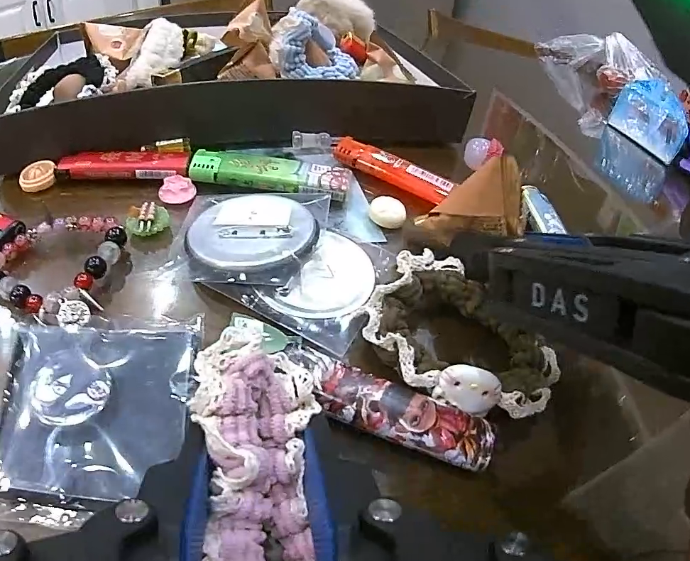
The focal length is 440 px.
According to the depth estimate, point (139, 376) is 0.133 m from the camera.
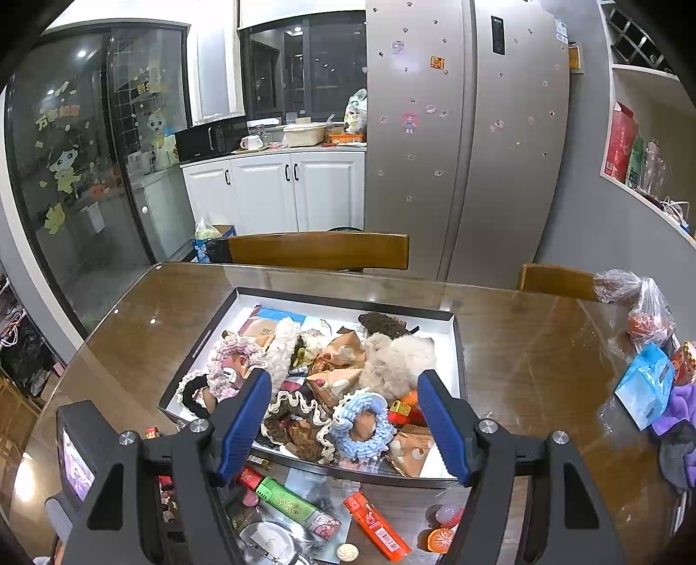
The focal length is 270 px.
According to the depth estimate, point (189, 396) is 0.243 m from the camera.
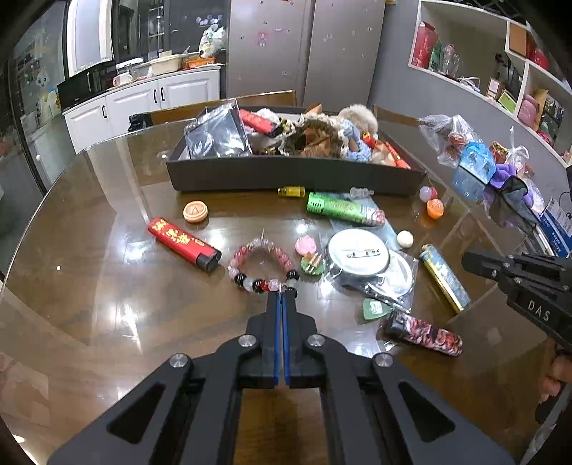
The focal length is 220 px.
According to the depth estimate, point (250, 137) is 0.223 m from the camera.
